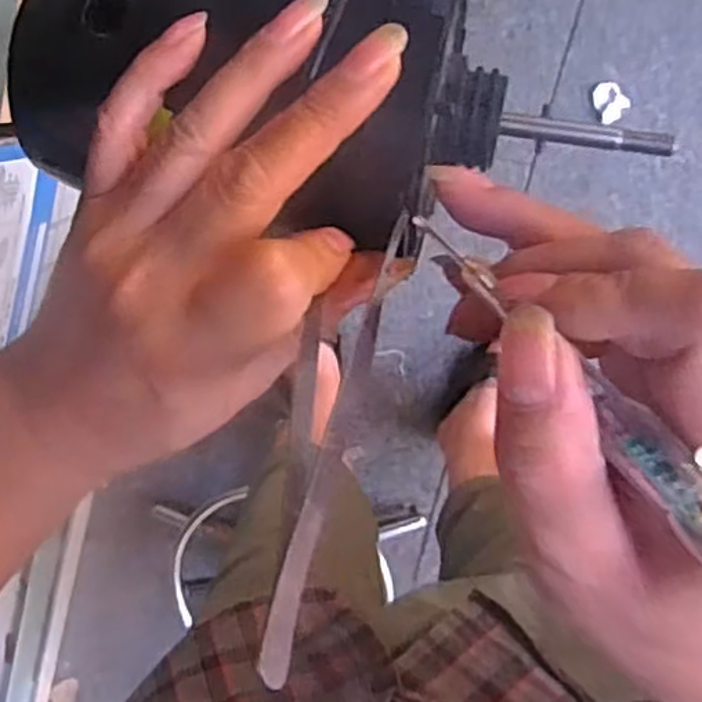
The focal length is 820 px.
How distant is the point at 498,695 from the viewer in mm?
590

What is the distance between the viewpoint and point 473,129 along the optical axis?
0.271m

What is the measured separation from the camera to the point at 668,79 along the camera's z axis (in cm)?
135.4

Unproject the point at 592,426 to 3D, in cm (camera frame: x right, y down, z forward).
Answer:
(5.2, 1.5, 20.8)

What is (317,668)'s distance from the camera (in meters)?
0.587

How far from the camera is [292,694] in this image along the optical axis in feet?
1.876

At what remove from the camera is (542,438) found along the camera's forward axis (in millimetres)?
208

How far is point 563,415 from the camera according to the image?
0.206 meters

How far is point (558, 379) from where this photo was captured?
20.6 cm

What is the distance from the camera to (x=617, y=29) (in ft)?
4.343
